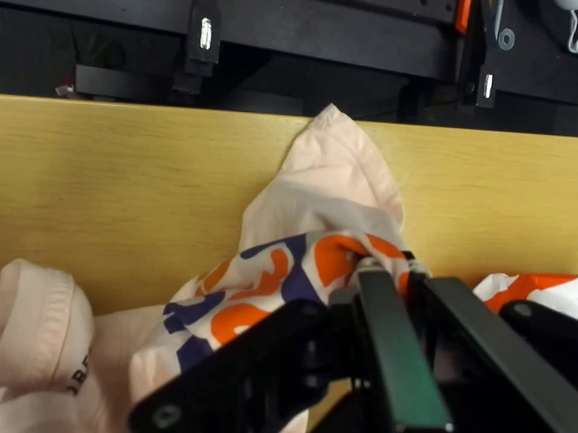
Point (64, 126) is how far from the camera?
29.1 centimetres
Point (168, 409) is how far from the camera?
8.3 centimetres
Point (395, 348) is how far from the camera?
9.5 centimetres
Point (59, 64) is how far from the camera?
119.3 centimetres
